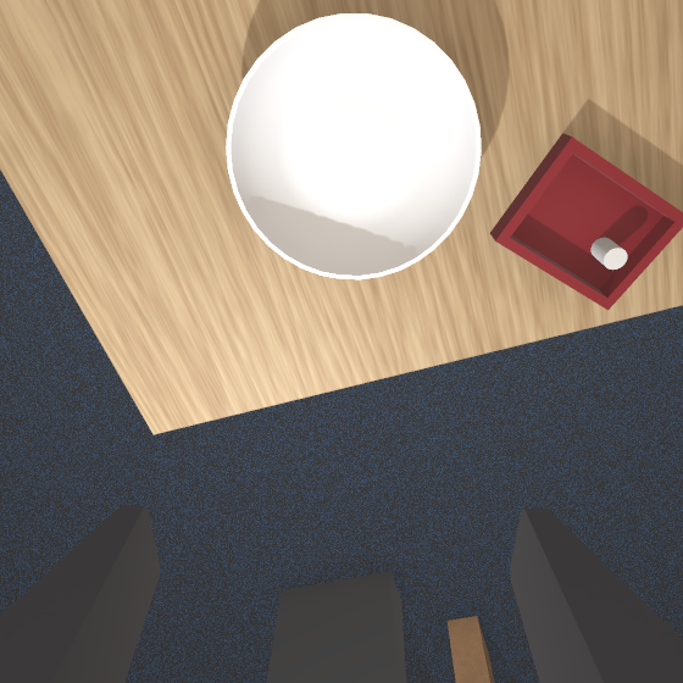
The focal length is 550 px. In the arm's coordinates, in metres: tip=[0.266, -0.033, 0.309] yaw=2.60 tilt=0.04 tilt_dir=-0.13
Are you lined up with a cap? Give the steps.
Cap: pixel (609, 253)
Going straight down, the gripper lands at: (358, 181)
Offset right in the image ≈ 0.165 m
Offset up in the image ≈ -0.041 m
Image right, in the arm's axes = (cos(yaw), sin(yaw)) = (cos(2.60), sin(2.60)) = (-0.857, 0.516)
Image up, in the arm's axes = (-sin(yaw), cos(yaw)) = (-0.516, -0.857)
Move = offset right * image right + offset up * image up = 0.165 * (-0.857, 0.516) + (-0.041) * (-0.516, -0.857) = (-0.120, 0.120) m
Target = tip + move = (0.266, -0.033) + (-0.120, 0.120) = (0.146, 0.087) m
Distance to move = sqrt((-0.120)^2 + 0.120^2) = 0.170 m
Lined up (within 0.02 m)? 0.170 >= 0.02, so no
